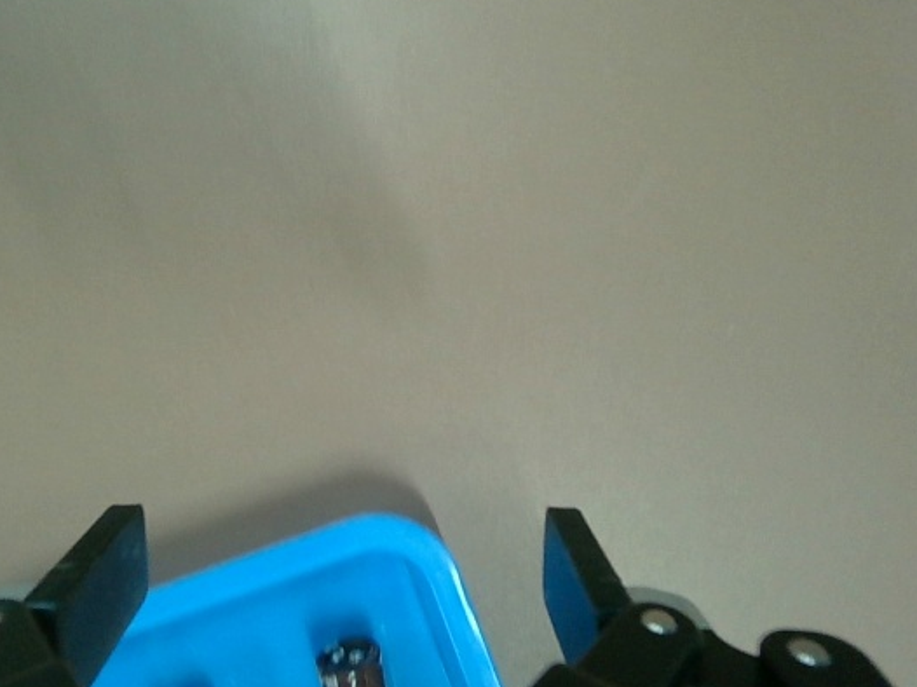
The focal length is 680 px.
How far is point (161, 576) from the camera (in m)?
0.316
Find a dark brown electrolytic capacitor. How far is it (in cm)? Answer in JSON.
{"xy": [349, 665], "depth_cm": 30.0}
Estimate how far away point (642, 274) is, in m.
0.313
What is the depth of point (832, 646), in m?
0.094
